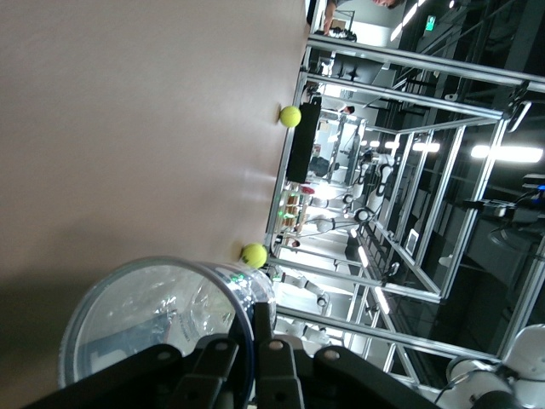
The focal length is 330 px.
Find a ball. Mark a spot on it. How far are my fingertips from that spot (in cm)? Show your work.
Where the fingertips would meet: at (254, 333), depth ≈ 16.4 cm
Ball: at (290, 115), depth ≈ 103.0 cm
Ahead = object depth − fingertip depth = 103.0 − 16.4 = 86.6 cm
Right of the fingertips ≈ 5.9 cm
Down from the fingertips ≈ -35.1 cm
Distance = √(ahead² + right² + down²) = √(86.6² + 5.9² + (-35.1)²) = 93.6 cm
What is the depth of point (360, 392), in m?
0.094
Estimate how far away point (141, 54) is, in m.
0.205
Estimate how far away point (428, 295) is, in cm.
215.8
